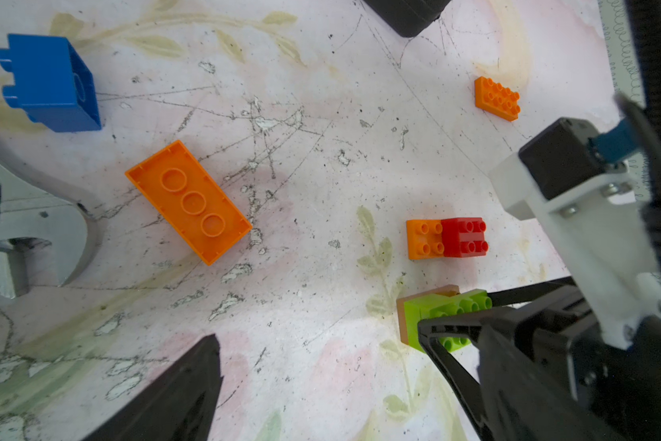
Query: up/down in my cam frame to face the flipped orange brick at 188,202
Answer in a sentence.
Result: In the wrist camera image, pointing straight at the flipped orange brick at 188,202 requires the gripper to move up.
Query: How far do the fingertips need to slide left or right to match up with the blue brick at 48,81? Answer in a sentence.
Result: The lateral shift required before the jaws line up with the blue brick at 48,81 is 13.5 cm to the left.
Query: In this picture, the flipped orange brick at 188,202 is left of the gripper or right? Answer in a sentence.
Result: To center on the flipped orange brick at 188,202, the arm must translate left.
Query: In the picture from the camera on the wrist, what's the up/down difference between the blue brick at 48,81 and the gripper's direction line? Answer in a sentence.
Result: Measured in the wrist cam image, the blue brick at 48,81's vertical distance from the end effector's aim line is 7.8 cm up.
Query: Along the gripper's pointing direction, would the flipped orange brick at 188,202 lie beyond a 3 cm advance? Reply YES or NO.
Result: YES
